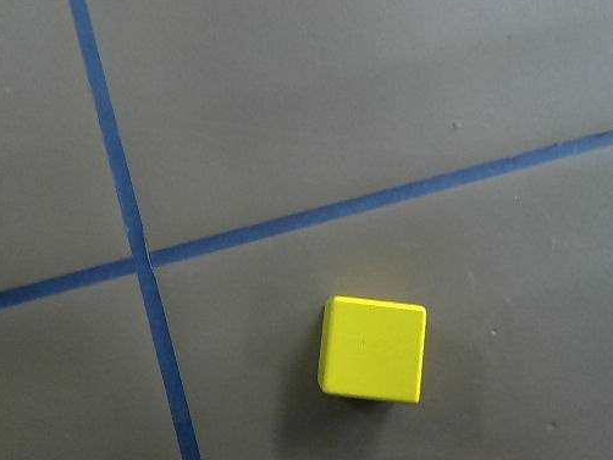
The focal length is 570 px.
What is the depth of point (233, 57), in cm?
35.2
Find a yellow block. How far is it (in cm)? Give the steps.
Location: (375, 349)
Edge pixels: (321, 345), (424, 353)
Apparent size = sqrt((424 - 321)**2 + (353 - 345)**2) = 103 px
Real size ~ 5.3 cm
Depth = focal length * real size / apparent size = 570 * 5.3 / 103 = 29.3 cm
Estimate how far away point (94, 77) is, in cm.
34.3
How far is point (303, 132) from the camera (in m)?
0.349
